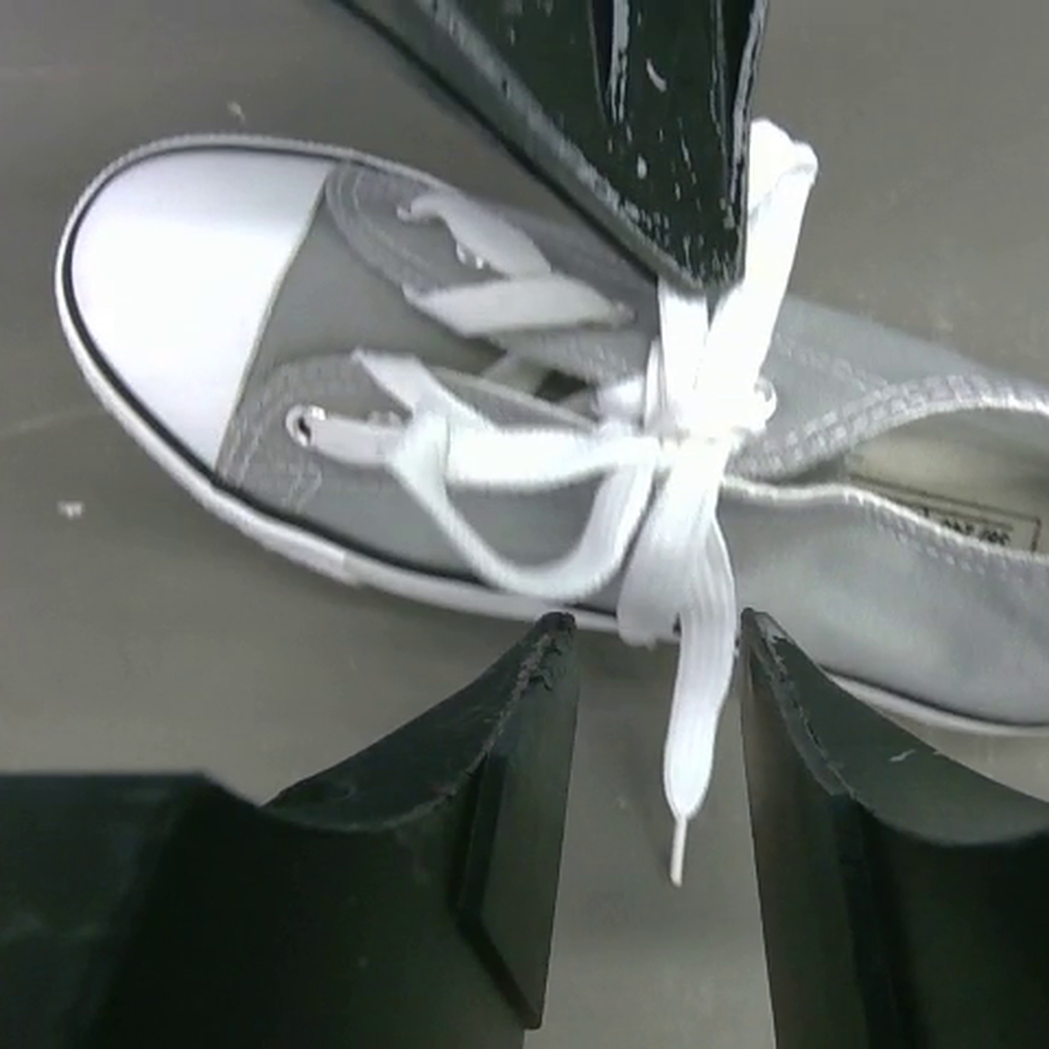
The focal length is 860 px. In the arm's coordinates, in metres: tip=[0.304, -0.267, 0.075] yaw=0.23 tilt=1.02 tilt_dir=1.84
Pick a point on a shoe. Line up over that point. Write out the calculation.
Shoe: at (403, 376)
Spot straight below the gripper: (655, 635)
Error right in the picture ~ -0.049 m
Error up in the picture ~ 0.050 m
Picture right, in the arm's axes = (cos(yaw), sin(yaw)) = (cos(0.23), sin(0.23)) = (0.974, 0.228)
Picture up, in the arm's axes = (-sin(yaw), cos(yaw)) = (-0.228, 0.974)
Move = error right * picture right + error up * picture up = -0.049 * (0.974, 0.228) + 0.050 * (-0.228, 0.974) = (-0.059, 0.038) m
Target = tip + move = (0.304, -0.267) + (-0.059, 0.038) = (0.245, -0.229) m
Distance to move = sqrt((-0.059)**2 + 0.038**2) = 0.070 m
Lined up before the move (within 0.02 m)? 0.070 >= 0.02, so no
